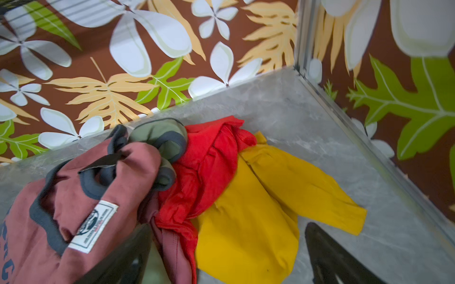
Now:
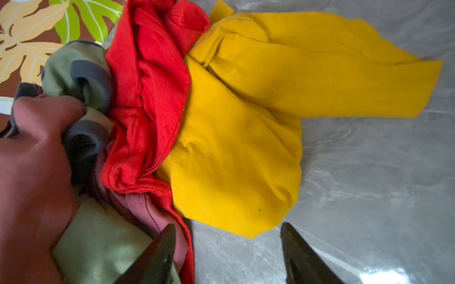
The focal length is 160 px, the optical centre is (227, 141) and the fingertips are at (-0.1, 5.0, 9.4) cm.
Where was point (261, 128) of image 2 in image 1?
[276, 213]
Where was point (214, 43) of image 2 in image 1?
[257, 155]
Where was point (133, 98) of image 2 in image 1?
[194, 164]
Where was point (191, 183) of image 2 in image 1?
[219, 236]
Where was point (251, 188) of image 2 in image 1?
[263, 253]
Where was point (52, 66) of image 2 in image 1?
[153, 126]
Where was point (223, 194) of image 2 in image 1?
[242, 251]
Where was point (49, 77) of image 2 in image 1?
[146, 130]
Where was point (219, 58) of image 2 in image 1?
[257, 163]
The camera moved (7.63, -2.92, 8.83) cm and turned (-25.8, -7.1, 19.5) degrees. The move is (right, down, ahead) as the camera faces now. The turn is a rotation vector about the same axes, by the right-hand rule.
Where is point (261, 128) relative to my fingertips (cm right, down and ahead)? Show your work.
Same point in image 1: (276, 213)
Lens distortion: small
Without the rotation = (276, 213) rotated by (25.8, 7.1, -19.5) degrees = (303, 116)
Disparity in x = 303 − 261 = 42 px
Pixels from centre = 303 − 227 = 76 px
Depth = (focal length × move right − pixels from centre × move ahead) ÷ disparity = (160 × 7.63 − 76 × 8.83) ÷ 42 = (1220.8 − 671.08) ÷ 42 = 549.72 ÷ 42 = 13.1 cm
Right of the camera = (x − centre x) × depth ÷ focal length = (261 − 227) × 13.1 ÷ 160 = 2.8 cm
Down from the camera = (y − centre y) × depth ÷ focal length = (128 − 141) × 13.1 ÷ 160 = -1.1 cm
From the fingertips = (right, down, depth) − fingertips = (2.8, -1.1, 13.1) − (-0.1, 5.0, 9.4) = (2.9, -6.1, 3.7) cm
Would the fingertips close on that exact spot? no
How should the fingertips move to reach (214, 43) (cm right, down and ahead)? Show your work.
Same point in image 1: (257, 155)
Lens distortion: small
Without the rotation = (257, 155) rotated by (25.8, 7.1, -19.5) degrees = (272, 64)
Disparity in x = 272 − 214 = 58 px
Pixels from centre = 272 − 227 = 45 px
Depth = (focal length × move right − pixels from centre × move ahead) ÷ disparity = (160 × 7.63 − 45 × 8.83) ÷ 58 = (1220.8 − 397.35) ÷ 58 = 823.45 ÷ 58 = 14.2 cm
Right of the camera ≈ -1.1 cm
Down from the camera ≈ -8.2 cm
From the fingertips = (right, down, depth) − fingertips = (-1.1, -8.2, 14.2) − (-0.1, 5.0, 9.4) = (-1.0, -13.2, 4.8) cm
Would the fingertips close on that exact spot? no
